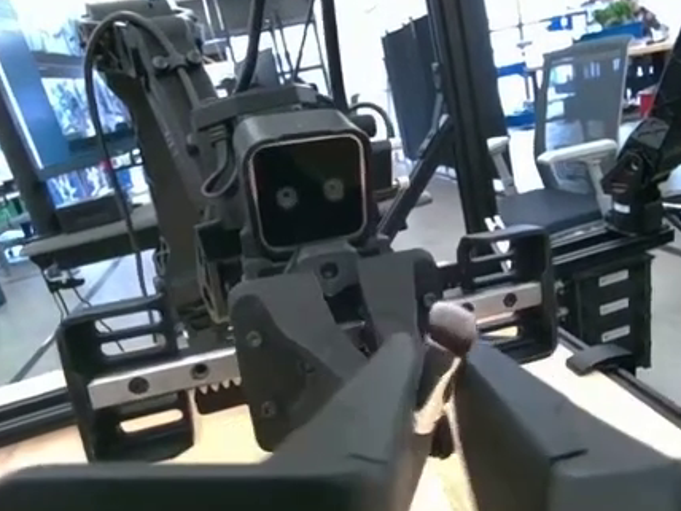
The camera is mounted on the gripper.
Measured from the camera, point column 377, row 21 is 186.2 in away.
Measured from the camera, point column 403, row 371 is 3.3 in away.
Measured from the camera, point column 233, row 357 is 7.3 in away.
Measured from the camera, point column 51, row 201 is 40.1 in away.
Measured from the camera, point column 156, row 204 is 21.0 in away.
